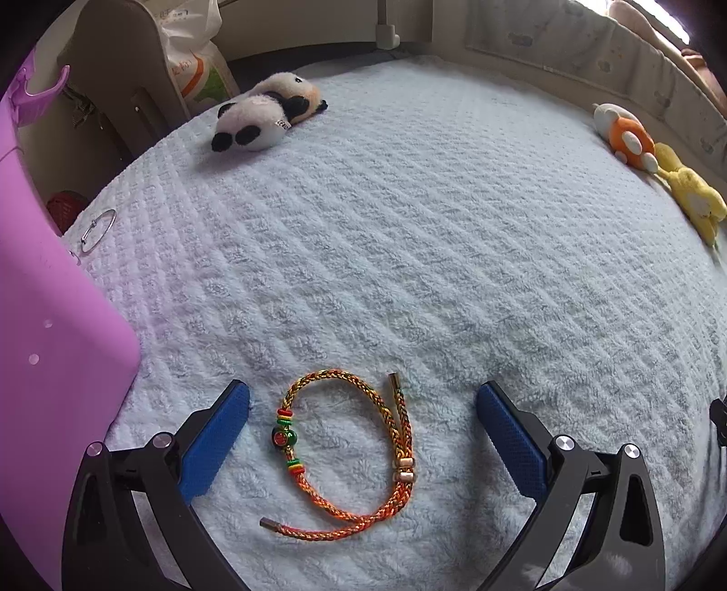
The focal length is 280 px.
Operator: The pale quilted blanket at [409, 227] is how far from the camera in inches? Use a full sentence.
Robot: From the viewpoint of this photo, the pale quilted blanket at [409, 227] is 5.9 inches away.
Operator: Range to the panda plush at [264, 118] in inches? Use a full sentence.
Robot: The range from the camera to the panda plush at [264, 118] is 7.4 inches.
Operator: How far apart, point to point, are the panda plush at [264, 118] and the pale quilted blanket at [409, 227] in inches? Use a full sentence.
Robot: A straight line from the panda plush at [264, 118] to the pale quilted blanket at [409, 227] would be 6.5 inches long.
Operator: What distance is point [489, 513] from the camera at in inches? Use a full sentence.
Robot: From the viewpoint of this photo, point [489, 513] is 2.9 inches away.
Operator: please estimate depth for point [247, 378]
(Unit: inches) Tell me briefly.
Robot: The camera depth at point [247, 378] is 4.1 inches.
Operator: Which one is less deep in the scene, point [337, 346] or point [198, 224]? Use a full sentence.
Robot: Of point [337, 346] and point [198, 224], nearest the camera position is point [337, 346].
Operator: Is point [511, 378] at a shallower depth than point [141, 232]? (yes/no)
Robot: yes
